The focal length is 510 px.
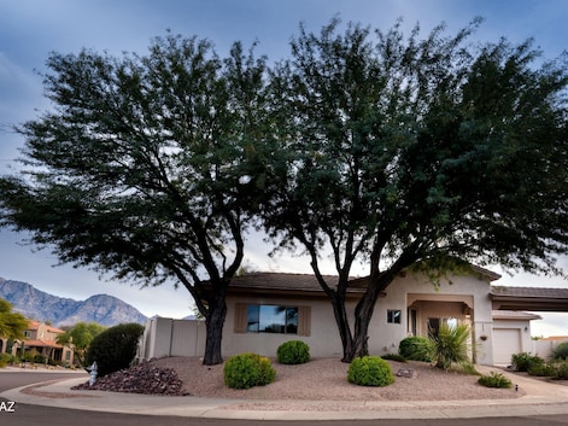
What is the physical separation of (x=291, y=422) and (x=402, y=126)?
862 centimetres

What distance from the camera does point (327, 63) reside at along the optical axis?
17739 millimetres

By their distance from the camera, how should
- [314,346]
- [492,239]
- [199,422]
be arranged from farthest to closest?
[314,346] → [492,239] → [199,422]

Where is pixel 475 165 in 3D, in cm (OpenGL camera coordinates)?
(524, 128, -1377)

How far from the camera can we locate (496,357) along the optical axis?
93.9 ft

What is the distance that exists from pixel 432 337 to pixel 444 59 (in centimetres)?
971

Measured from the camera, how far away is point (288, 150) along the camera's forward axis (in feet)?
50.7

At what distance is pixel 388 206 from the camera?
1550 centimetres

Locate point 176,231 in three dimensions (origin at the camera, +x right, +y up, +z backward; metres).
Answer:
(-3.99, -0.68, -19.50)

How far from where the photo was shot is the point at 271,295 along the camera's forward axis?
2276cm

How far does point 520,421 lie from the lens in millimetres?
10116

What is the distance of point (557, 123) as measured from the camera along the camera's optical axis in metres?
15.0

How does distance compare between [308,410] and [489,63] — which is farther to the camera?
[489,63]

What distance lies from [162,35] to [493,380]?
51.7ft

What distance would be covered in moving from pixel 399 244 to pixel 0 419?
13256 mm

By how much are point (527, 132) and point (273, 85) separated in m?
8.70

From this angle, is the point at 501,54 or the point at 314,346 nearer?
the point at 501,54

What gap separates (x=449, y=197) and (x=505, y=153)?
2.31 metres

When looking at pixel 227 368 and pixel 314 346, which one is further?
pixel 314 346

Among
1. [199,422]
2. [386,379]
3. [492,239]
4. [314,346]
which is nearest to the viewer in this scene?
[199,422]

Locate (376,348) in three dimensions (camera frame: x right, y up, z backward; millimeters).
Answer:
(4114, -5973, -22549)

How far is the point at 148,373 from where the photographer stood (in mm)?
17414

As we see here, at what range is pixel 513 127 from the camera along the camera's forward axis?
45.7ft
